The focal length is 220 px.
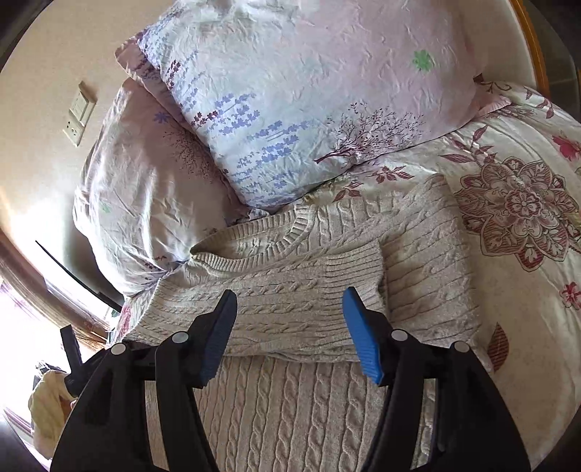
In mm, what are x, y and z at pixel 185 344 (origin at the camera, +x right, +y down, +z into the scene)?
(-37, 39, 67)

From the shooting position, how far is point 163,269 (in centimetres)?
39.9

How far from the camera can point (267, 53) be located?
0.161 meters

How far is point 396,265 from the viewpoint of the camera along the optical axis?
5.77 inches

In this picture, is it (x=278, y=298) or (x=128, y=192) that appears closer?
(x=278, y=298)

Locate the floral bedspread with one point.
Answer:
(527,203)

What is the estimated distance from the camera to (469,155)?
170mm

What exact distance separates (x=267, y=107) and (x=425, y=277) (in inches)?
8.18

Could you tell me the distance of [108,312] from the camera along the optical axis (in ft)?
6.324

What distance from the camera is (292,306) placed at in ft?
0.588

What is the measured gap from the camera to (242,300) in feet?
0.719

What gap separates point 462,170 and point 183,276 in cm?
42.3

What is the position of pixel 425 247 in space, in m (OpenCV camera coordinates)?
(0.095, 0.008, 0.137)

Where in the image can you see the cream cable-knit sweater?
[320, 291]

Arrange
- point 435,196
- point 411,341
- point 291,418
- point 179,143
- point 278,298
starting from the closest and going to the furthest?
1. point 411,341
2. point 291,418
3. point 435,196
4. point 278,298
5. point 179,143

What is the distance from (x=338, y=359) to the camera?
136 millimetres

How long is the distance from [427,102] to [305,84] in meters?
0.126

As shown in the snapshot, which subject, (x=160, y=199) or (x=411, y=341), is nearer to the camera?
(x=411, y=341)

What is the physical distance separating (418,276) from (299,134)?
178 millimetres
